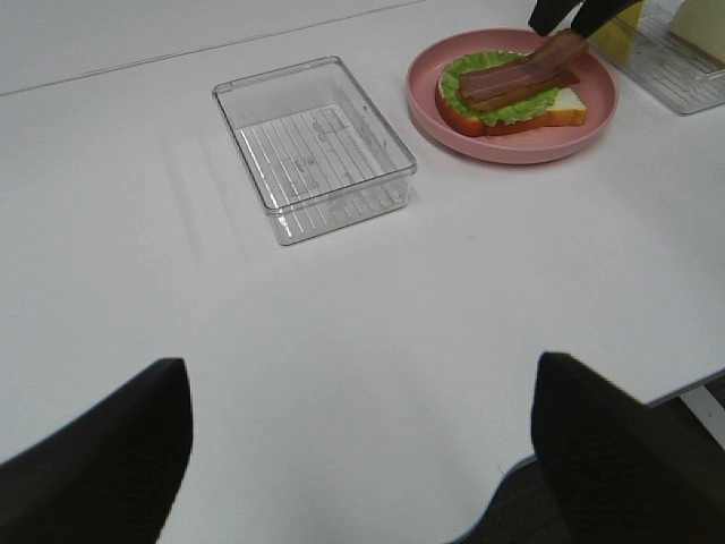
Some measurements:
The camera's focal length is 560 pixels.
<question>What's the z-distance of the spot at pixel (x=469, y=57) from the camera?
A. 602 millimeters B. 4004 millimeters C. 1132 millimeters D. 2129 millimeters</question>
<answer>A</answer>
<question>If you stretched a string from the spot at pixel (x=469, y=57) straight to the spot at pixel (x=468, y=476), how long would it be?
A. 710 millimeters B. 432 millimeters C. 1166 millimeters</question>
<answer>B</answer>
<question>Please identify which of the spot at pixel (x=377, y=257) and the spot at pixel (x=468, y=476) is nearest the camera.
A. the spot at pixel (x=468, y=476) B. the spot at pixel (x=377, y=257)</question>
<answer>A</answer>
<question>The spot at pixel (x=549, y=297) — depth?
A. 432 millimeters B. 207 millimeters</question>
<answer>A</answer>
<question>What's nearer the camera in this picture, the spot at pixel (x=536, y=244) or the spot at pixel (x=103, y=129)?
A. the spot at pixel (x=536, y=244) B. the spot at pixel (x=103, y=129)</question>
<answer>A</answer>
